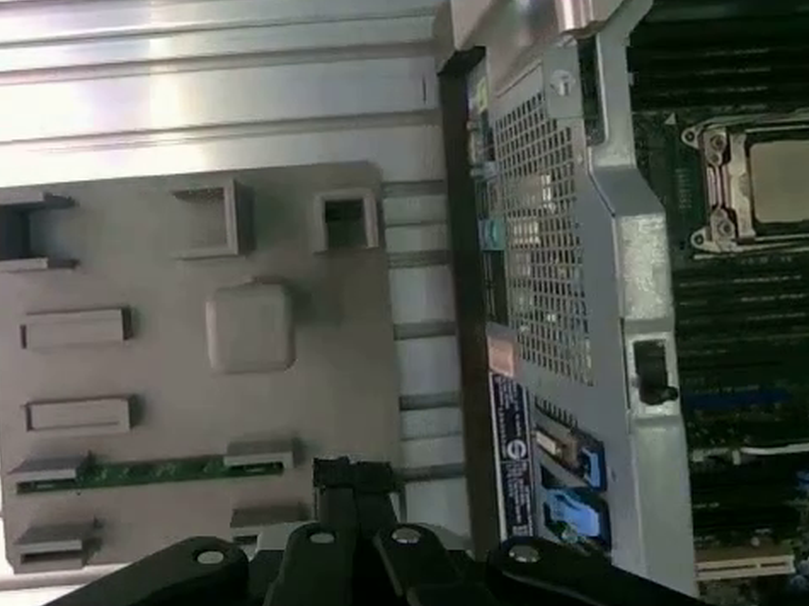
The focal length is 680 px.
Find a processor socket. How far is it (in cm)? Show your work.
Position in the image: (779, 167)
Edge pixels: (768, 115), (775, 247)
Size in pixels = sqrt((775 - 768)**2 + (247 - 115)**2) = 132 px
Real size ~ 7.2 cm
Distance from the camera = focal length * real size / size in pixels = 680 * 7.2 / 132 = 37.1 cm
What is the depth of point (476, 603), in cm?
9.3
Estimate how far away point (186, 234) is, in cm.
36.6
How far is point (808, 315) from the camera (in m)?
0.360
